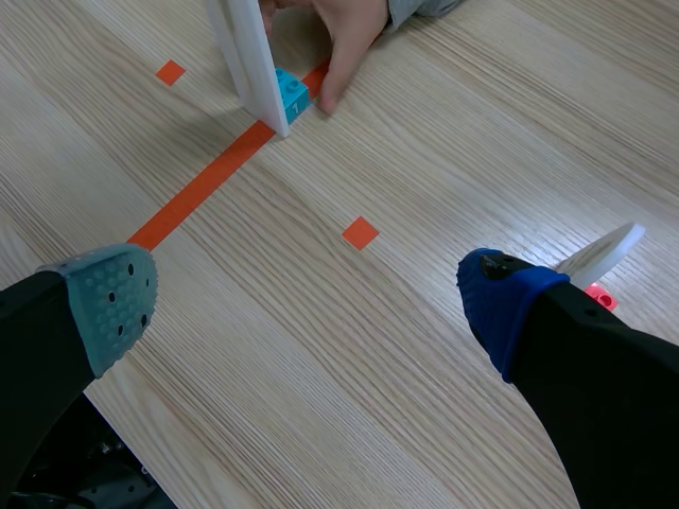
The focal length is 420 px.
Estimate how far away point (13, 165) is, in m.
0.332
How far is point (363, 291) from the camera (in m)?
0.288
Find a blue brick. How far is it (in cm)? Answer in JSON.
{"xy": [293, 90], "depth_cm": 31.8}
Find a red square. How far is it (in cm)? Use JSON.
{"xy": [359, 233], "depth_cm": 30.0}
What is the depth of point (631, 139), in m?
0.310
